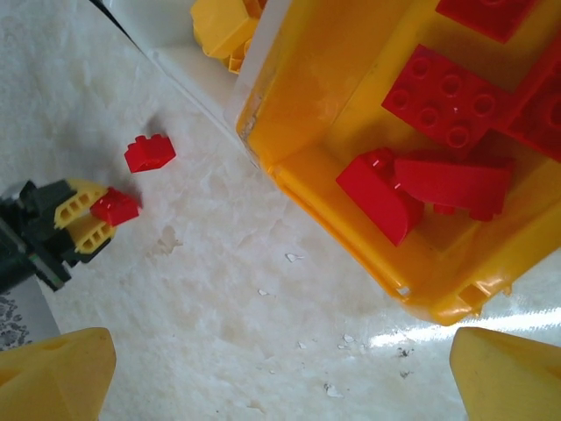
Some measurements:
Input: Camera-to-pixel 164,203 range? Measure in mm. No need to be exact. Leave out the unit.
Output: 351
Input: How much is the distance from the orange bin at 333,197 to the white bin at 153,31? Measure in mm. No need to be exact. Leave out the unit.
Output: 158
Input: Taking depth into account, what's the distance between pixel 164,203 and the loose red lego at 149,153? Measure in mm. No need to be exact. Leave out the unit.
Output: 63
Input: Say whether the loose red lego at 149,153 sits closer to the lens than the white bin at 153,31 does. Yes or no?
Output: no
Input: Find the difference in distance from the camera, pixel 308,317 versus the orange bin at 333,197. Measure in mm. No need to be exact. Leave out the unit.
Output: 82
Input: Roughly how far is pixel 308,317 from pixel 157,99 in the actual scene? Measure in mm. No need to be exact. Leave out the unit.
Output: 234
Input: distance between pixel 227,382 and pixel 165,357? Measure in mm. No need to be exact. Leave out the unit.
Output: 117
